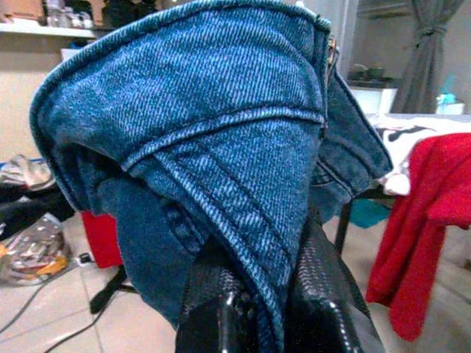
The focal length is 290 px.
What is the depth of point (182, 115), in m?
0.07
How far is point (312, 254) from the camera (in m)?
0.06
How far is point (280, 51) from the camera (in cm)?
7.5
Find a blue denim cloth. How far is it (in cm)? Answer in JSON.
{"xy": [180, 128], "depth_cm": 7.0}
